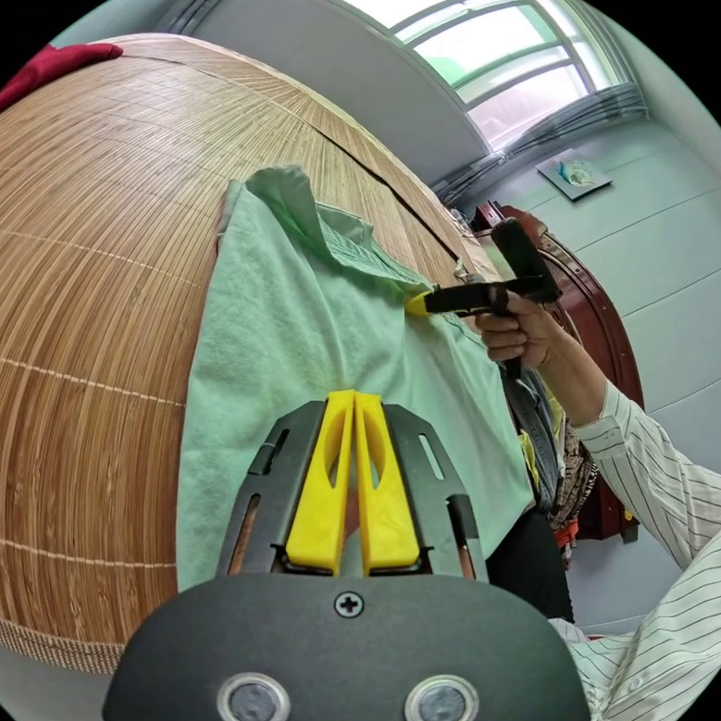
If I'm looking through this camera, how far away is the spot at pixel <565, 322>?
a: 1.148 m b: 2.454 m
a
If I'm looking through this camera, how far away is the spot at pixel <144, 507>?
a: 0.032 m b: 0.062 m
b
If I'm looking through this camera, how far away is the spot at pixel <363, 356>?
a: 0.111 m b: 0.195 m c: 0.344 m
b
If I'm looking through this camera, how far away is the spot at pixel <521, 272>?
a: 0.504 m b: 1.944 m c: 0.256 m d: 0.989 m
c
